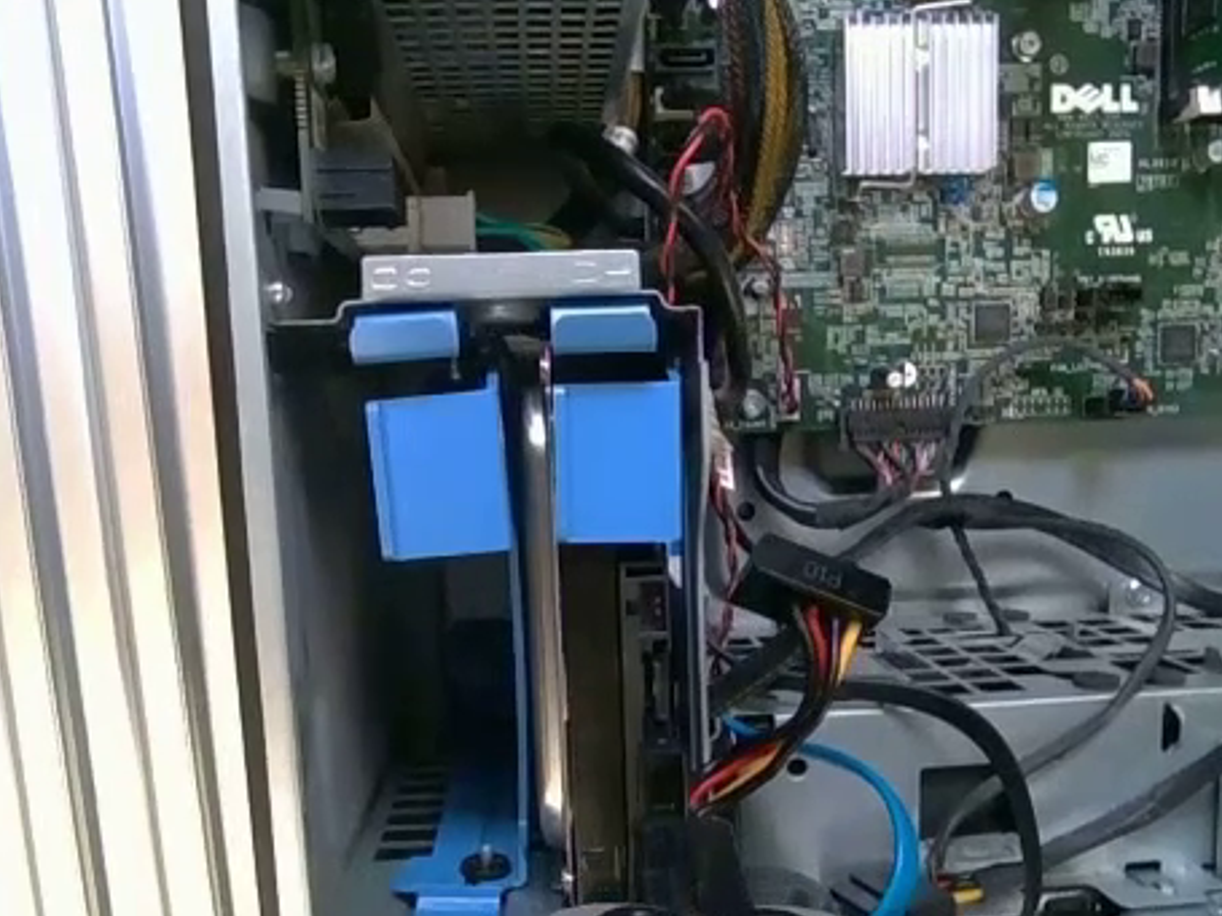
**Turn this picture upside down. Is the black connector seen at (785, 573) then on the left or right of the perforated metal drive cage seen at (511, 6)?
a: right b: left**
b

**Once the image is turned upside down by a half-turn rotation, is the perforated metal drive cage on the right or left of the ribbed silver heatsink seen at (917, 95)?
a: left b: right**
b

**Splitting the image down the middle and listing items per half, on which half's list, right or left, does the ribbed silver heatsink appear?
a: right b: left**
a

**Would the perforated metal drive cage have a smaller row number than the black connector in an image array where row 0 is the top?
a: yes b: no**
a

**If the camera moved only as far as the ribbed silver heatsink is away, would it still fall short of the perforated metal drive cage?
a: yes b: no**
b

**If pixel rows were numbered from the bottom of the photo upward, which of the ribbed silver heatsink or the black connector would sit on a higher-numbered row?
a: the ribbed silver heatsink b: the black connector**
a

